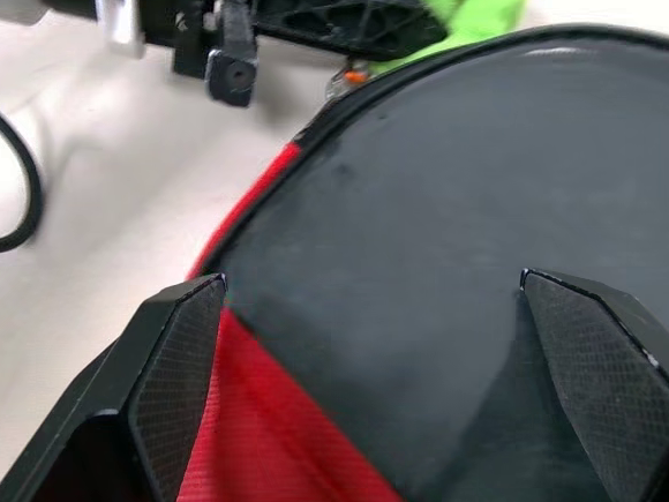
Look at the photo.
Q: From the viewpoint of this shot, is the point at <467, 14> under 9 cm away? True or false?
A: False
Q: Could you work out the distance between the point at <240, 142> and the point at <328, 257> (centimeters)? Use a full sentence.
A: The point at <328, 257> lies at a distance from the point at <240, 142> of about 8.0 cm.
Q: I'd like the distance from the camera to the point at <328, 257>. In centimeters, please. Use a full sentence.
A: Looking through the camera, the point at <328, 257> is about 11.9 cm away.
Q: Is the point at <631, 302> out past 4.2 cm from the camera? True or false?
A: True
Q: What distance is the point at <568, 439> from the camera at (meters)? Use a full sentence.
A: The distance from the camera to the point at <568, 439> is 0.091 m.
